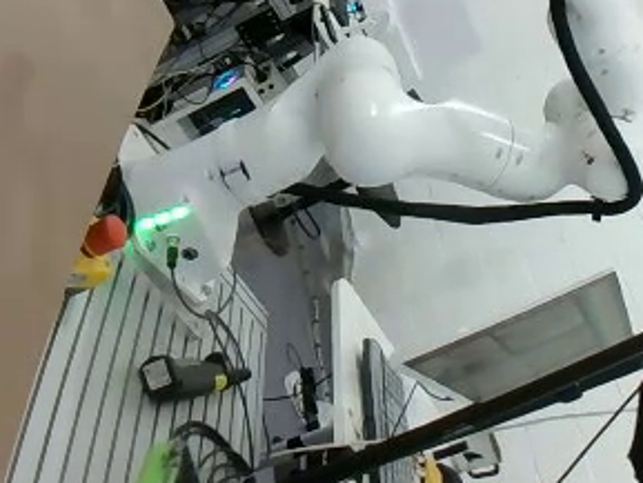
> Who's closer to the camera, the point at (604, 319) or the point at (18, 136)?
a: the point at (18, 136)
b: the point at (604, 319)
a
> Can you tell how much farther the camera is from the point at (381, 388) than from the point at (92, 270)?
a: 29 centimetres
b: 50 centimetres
b
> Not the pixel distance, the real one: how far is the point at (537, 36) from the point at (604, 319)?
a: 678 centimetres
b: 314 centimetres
b
